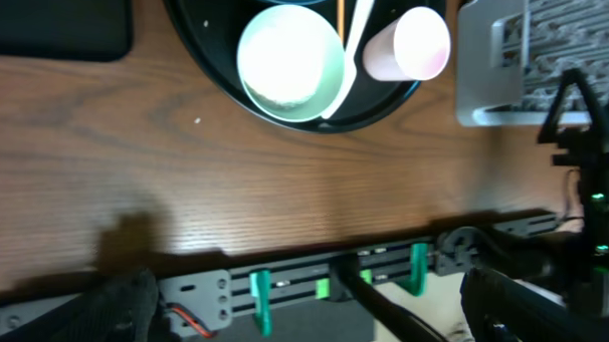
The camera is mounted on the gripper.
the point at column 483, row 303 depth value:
8.5 cm
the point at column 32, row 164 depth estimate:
30.9 cm
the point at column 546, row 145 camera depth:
57.6 cm
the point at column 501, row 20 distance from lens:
41.3 cm
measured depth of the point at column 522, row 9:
38.9 cm
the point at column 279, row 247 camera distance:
41.1 cm
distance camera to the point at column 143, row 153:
34.2 cm
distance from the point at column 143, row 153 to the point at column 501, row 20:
46.7 cm
